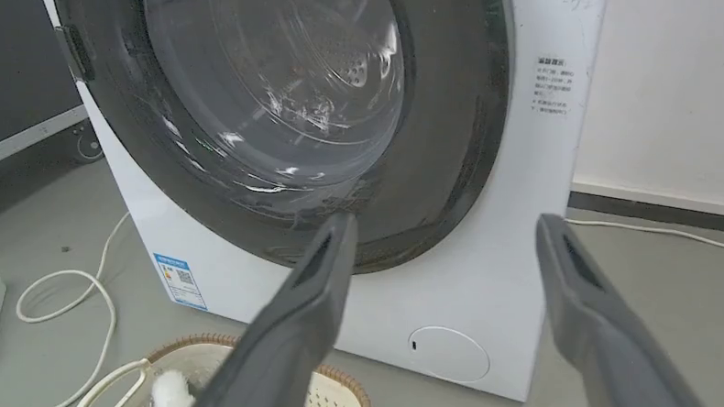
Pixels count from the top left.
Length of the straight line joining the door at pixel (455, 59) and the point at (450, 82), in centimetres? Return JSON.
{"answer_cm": 2.0}
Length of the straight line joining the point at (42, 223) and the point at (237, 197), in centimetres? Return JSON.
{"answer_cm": 84.8}
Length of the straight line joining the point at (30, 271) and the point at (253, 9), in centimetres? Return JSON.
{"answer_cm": 82.1}
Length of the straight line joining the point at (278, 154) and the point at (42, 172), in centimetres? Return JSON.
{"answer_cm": 112.1}
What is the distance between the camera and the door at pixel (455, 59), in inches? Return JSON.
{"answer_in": 13.3}
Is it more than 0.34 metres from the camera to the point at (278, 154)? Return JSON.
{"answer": true}
